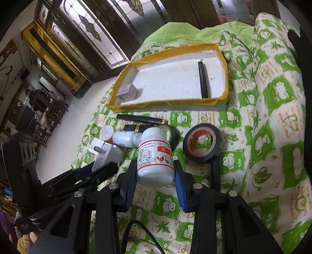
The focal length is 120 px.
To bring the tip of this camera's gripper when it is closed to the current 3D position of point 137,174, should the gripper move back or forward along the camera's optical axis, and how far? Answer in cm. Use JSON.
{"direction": "back", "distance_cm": 3.0}

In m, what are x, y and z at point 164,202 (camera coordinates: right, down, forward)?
(0.013, 0.108, 0.159)

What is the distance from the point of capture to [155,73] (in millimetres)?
332

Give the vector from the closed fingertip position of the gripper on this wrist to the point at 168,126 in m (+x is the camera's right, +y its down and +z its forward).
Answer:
(0.021, -0.045, 0.078)

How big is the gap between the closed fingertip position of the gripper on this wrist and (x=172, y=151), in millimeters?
74

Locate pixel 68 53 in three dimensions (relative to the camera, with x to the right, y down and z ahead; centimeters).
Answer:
(-183.0, -163.5, 159.7)

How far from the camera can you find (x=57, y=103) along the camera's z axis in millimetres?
2361

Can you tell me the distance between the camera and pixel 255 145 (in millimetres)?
99

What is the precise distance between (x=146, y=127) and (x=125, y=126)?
5.6 cm

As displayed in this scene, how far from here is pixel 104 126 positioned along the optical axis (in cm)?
31.4

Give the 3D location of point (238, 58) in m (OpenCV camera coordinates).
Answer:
(0.184, -0.162, 0.181)

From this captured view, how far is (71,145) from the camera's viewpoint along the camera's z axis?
1519mm

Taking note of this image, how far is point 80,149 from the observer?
12.57 inches

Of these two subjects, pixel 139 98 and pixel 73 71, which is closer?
pixel 139 98

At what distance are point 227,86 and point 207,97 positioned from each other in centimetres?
4.7

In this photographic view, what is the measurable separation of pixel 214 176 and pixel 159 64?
345 millimetres

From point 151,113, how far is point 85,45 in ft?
6.814

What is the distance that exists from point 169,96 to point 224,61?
0.149 m

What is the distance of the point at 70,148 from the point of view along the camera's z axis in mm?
1498

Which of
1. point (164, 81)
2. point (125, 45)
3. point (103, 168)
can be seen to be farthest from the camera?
point (125, 45)

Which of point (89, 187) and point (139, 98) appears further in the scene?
point (139, 98)

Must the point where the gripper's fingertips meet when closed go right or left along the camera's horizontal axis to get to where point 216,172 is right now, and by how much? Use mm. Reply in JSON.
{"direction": "right", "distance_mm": 82}

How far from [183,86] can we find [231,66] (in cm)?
13.5

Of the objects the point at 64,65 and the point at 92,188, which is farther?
the point at 64,65

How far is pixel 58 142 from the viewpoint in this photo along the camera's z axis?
191.6cm

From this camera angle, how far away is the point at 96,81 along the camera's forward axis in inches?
88.75

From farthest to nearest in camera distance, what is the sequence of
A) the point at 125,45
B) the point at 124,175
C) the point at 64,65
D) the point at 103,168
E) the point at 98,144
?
the point at 64,65 → the point at 125,45 → the point at 98,144 → the point at 103,168 → the point at 124,175
